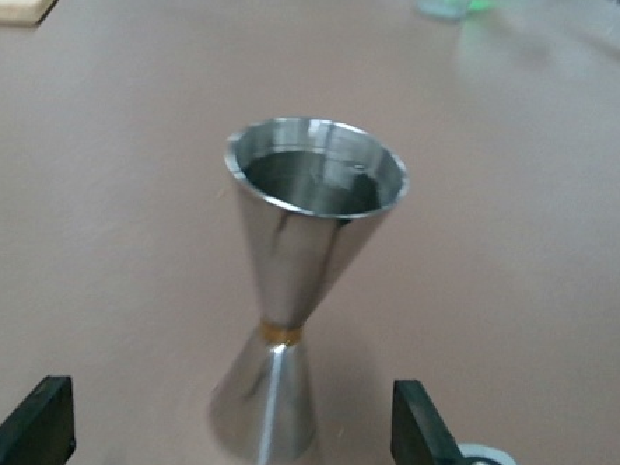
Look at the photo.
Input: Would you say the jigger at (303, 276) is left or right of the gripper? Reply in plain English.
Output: In the photo, the jigger at (303, 276) is found to the right of the gripper.
